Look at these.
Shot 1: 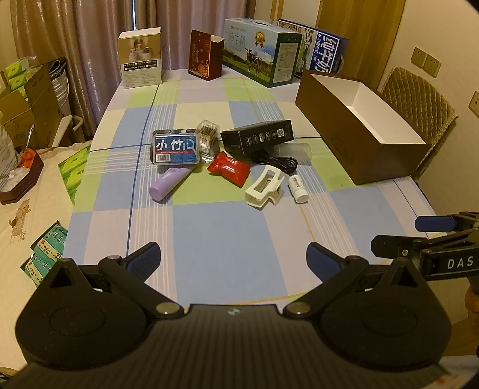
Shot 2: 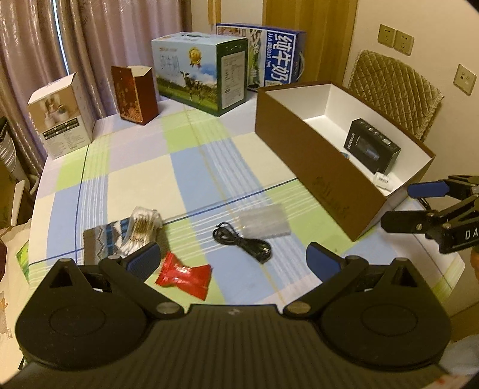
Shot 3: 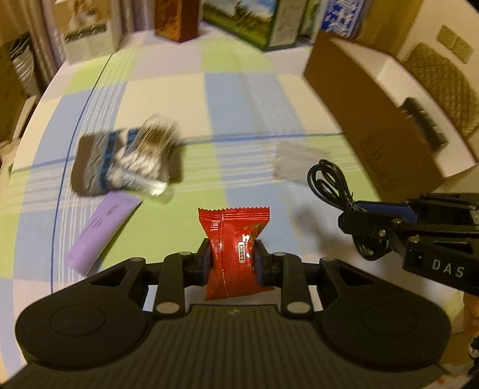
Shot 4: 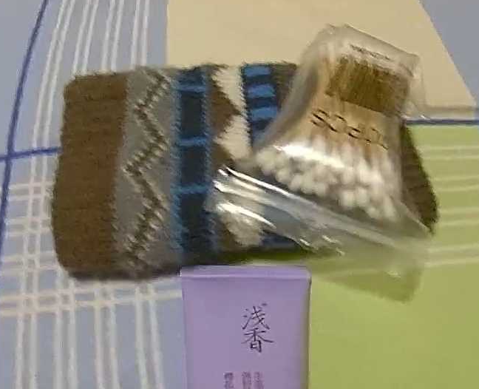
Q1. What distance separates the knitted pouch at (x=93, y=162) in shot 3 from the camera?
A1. ~0.231 metres

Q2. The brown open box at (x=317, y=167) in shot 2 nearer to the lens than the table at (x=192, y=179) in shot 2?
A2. yes

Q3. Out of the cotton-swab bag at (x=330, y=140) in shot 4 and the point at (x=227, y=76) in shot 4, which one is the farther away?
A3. the point at (x=227, y=76) in shot 4

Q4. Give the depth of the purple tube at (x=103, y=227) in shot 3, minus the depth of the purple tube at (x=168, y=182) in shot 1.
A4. -0.161 metres

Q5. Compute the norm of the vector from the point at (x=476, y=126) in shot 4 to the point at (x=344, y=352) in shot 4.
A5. ~0.132 metres

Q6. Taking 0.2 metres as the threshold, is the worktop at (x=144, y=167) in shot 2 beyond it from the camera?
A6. yes

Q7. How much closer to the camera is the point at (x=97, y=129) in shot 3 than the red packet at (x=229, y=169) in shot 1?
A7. 0.112 metres

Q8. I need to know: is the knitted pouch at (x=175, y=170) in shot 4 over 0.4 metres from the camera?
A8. no

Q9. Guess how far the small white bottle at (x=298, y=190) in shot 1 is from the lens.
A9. ~0.375 metres

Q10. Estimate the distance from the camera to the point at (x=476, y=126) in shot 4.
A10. ~0.241 metres

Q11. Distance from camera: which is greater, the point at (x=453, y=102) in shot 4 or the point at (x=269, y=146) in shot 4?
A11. the point at (x=453, y=102) in shot 4

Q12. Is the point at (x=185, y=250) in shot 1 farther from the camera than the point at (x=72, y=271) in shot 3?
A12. yes

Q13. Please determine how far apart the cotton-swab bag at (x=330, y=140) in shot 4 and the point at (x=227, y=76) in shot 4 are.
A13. ~0.063 metres

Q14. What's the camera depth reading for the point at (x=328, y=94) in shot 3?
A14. ~0.350 metres

